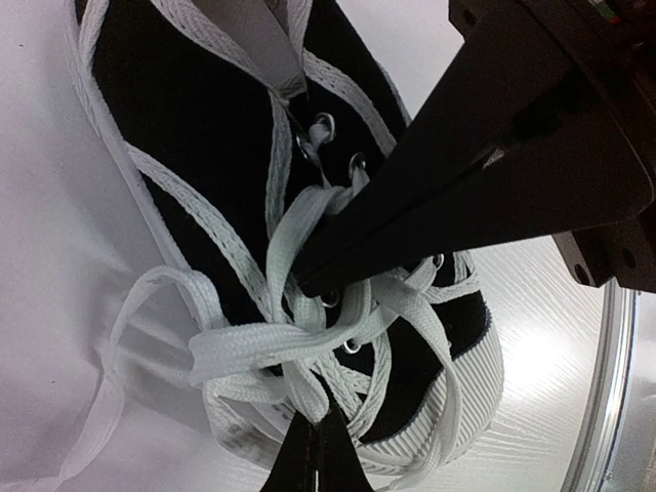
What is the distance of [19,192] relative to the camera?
0.09 meters

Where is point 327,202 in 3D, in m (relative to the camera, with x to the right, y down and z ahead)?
(0.002, -0.009, 0.088)

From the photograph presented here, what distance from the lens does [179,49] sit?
2.67 inches

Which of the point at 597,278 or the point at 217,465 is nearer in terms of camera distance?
the point at 597,278

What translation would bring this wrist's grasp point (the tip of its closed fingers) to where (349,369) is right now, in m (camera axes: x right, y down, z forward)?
(0.009, -0.016, 0.001)

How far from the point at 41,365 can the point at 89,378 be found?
1.9 centimetres

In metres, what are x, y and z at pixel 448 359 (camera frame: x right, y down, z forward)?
(0.040, 0.037, 0.099)

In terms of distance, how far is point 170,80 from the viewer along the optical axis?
0.231 ft

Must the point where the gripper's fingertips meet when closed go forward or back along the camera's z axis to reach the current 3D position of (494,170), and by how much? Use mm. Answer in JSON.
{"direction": "back", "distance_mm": 37}

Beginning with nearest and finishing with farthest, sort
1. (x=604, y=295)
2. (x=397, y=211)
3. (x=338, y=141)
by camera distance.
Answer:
1. (x=397, y=211)
2. (x=338, y=141)
3. (x=604, y=295)

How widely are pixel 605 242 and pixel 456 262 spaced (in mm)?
51

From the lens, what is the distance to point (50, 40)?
102 mm

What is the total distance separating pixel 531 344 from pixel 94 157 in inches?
10.65

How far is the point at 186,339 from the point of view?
114 millimetres

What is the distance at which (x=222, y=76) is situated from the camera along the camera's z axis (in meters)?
0.07

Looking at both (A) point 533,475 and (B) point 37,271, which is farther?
(A) point 533,475

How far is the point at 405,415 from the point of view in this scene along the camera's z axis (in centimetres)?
10.2

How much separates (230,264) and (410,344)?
2.44 inches

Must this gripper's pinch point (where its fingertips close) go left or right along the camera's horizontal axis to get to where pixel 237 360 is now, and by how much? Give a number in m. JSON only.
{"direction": "left", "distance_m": 0.017}

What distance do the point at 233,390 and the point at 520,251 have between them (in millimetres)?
209

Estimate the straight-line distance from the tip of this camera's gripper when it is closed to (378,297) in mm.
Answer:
41

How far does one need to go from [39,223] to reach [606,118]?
6.15 inches

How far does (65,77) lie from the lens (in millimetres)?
105

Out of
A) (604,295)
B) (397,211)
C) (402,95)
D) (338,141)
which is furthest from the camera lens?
(604,295)

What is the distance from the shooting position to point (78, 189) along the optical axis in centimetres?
10.4

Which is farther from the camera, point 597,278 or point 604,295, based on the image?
point 604,295

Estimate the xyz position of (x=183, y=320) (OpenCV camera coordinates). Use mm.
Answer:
(-47, 28, 115)
